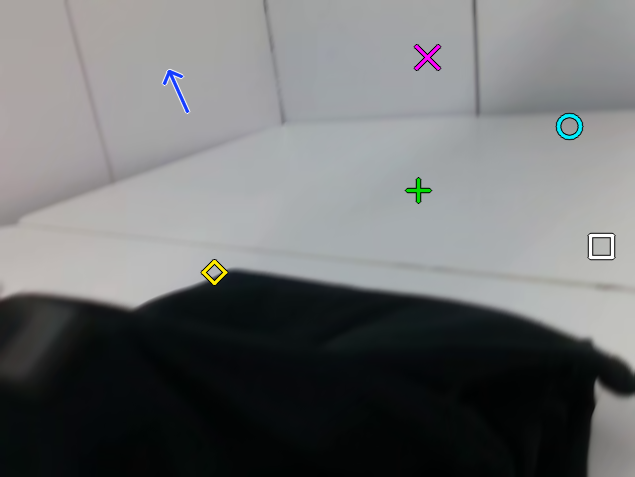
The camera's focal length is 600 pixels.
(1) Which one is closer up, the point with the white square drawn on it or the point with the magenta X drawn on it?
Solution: The point with the white square drawn on it.
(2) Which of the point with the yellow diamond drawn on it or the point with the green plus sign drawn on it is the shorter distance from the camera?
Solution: The point with the yellow diamond drawn on it.
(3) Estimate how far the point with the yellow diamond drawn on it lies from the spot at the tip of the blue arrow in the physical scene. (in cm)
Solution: 61.2 centimetres.
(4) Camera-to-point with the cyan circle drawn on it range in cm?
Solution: 83.2 centimetres.
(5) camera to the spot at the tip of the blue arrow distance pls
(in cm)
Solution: 100.4 centimetres.
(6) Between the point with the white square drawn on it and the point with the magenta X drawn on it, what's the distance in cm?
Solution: 64.6 centimetres.
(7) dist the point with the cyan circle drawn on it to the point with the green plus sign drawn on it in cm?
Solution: 31.1 centimetres.
